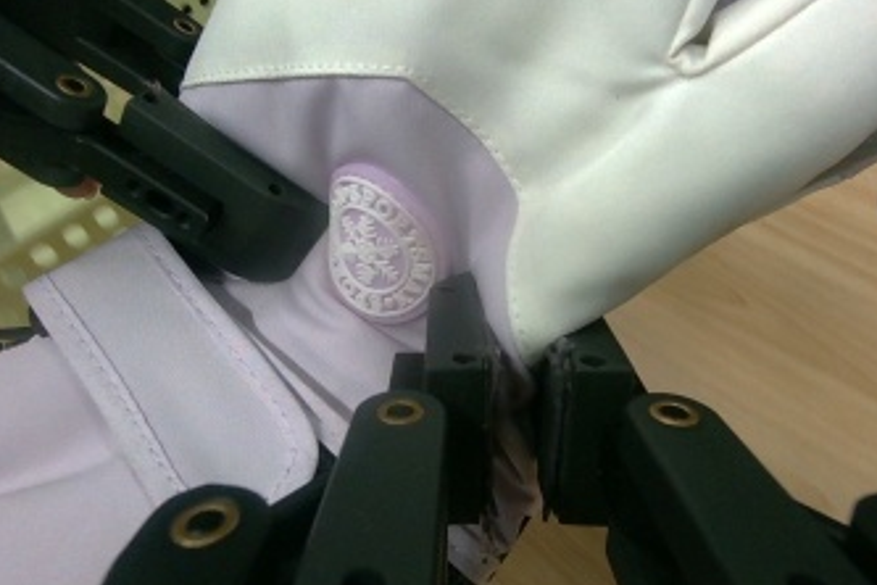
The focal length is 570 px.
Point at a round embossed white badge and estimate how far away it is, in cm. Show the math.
Pixel: (380, 241)
Endpoints: (330, 245), (433, 245)
Size in pixels = 433 - 330 = 103 px
Real size ≈ 2.0 cm
Depth = focal length × real size / size in pixels = 570 × 2.0 / 103 = 11.1 cm
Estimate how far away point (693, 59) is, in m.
0.073
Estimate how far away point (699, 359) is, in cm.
24.8
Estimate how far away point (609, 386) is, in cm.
8.0
